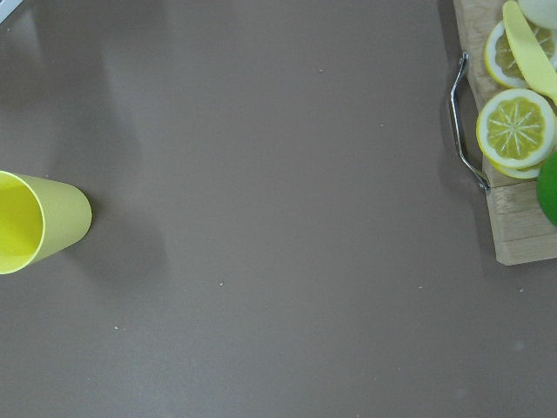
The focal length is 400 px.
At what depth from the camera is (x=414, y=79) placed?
13.42 inches

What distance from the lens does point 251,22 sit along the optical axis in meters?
0.350

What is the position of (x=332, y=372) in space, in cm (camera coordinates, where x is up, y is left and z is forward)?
(-14.4, -4.8, 36.2)

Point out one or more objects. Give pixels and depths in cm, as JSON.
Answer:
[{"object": "yellow cup", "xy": [36, 223], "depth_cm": 36.9}]

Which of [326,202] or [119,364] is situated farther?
[119,364]

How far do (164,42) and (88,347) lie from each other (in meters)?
0.290

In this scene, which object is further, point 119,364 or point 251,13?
point 119,364

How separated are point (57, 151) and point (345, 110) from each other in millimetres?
265

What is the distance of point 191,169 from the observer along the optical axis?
1.190ft

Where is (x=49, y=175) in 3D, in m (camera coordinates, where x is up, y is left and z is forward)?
(0.033, 0.213, 0.375)

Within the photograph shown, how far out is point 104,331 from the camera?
0.380 metres

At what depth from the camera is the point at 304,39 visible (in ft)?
1.139

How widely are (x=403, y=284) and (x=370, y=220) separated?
6.2 cm

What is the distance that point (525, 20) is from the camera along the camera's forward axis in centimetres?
30.7

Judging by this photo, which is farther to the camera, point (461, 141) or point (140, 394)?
point (140, 394)

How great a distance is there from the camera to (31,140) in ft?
1.230

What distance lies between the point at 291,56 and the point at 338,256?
17.8 cm

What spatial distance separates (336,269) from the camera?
0.357m
